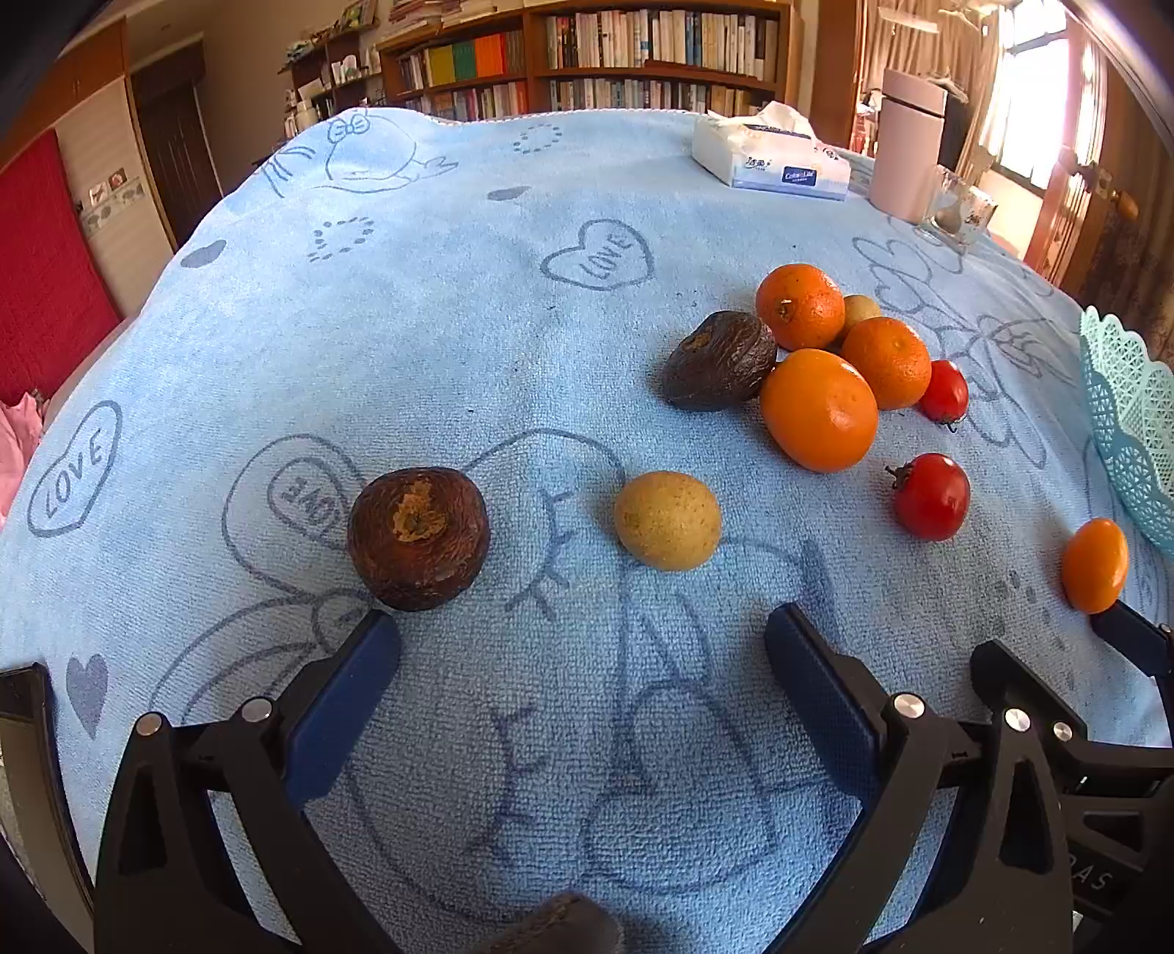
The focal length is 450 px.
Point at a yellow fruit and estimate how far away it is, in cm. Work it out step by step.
Position in the image: (668, 519)
Opposite edges: (613, 521), (721, 521)
Size in the image = 721 - 613 = 108 px
True size: about 2.8 cm
Depth = focal length * true size / size in the image = 450 * 2.8 / 108 = 11.7 cm
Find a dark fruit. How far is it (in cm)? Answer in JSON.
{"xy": [720, 360], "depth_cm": 13.4}
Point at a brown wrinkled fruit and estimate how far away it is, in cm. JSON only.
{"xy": [419, 538], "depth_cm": 10.4}
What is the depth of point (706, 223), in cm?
24.1
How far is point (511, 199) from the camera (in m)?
0.266
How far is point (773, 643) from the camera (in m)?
0.100
